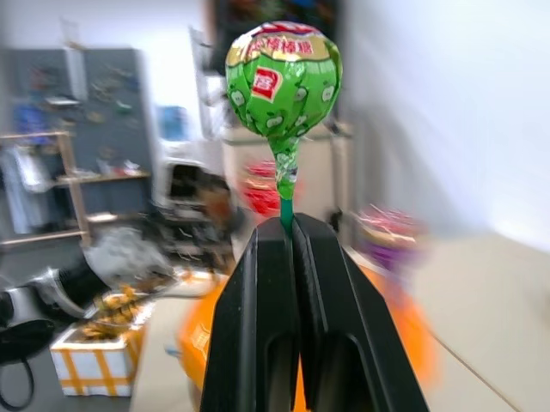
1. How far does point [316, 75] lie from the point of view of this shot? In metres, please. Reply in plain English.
In this image, the depth of point [316, 75] is roughly 0.096 metres.
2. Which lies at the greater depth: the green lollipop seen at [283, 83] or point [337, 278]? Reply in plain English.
Of the green lollipop seen at [283, 83] and point [337, 278], the camera is farther from the green lollipop seen at [283, 83].
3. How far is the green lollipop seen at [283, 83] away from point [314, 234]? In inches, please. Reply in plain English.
The vector from the green lollipop seen at [283, 83] to point [314, 234] has a length of 1.7 inches.
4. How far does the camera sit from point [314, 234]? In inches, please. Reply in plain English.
Point [314, 234] lies at roughly 3.2 inches from the camera.
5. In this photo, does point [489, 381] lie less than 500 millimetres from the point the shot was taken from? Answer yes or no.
Yes
